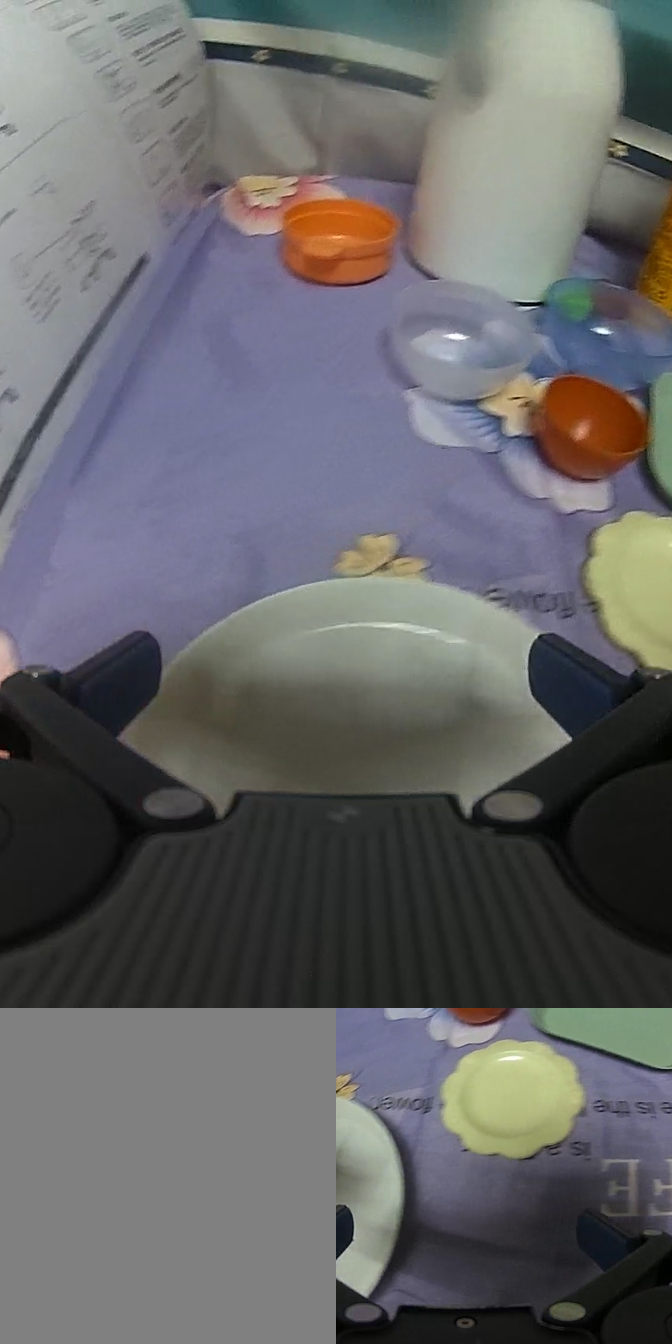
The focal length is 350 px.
* **the scalloped yellow plate at (512, 1099) depth (from camera) (centimetres):** 24.0
* **nearer the camera, the spot at (371, 1041) or the spot at (646, 1254):** spot at (646, 1254)
* **camera-to-spot at (639, 1095) distance (centimetres):** 23.5
* **depth reading for the spot at (517, 1135) (centimetres):** 22.9
